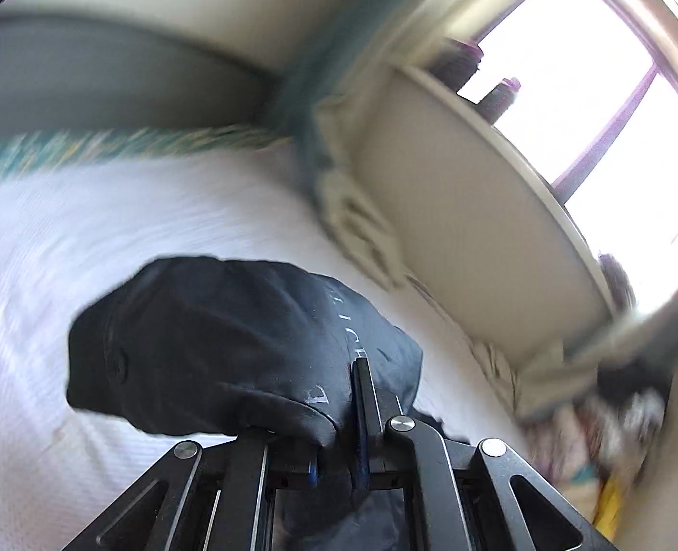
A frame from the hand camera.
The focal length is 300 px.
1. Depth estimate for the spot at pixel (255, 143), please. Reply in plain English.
The spot at pixel (255, 143) appears at a camera distance of 81.2 cm.
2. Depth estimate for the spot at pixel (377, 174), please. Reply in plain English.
Relative to the camera, the spot at pixel (377, 174) sits at a depth of 85.5 cm.
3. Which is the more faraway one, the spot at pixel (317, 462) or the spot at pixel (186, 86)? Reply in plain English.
Of the spot at pixel (317, 462) and the spot at pixel (186, 86), the one sitting further away is the spot at pixel (186, 86).
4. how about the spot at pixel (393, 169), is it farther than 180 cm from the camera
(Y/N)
N
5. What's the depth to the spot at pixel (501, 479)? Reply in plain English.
Along the camera's viewing axis, the spot at pixel (501, 479) is 4.8 cm out.
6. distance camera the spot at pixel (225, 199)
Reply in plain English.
The spot at pixel (225, 199) has a depth from the camera of 54.7 cm.
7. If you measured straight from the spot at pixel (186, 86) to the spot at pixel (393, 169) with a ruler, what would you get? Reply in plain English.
Measured in 3D, the distance from the spot at pixel (186, 86) to the spot at pixel (393, 169) is 61.8 cm.
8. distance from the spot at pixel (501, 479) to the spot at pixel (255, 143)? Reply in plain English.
Straight-line distance, the spot at pixel (501, 479) to the spot at pixel (255, 143): 93.3 cm.
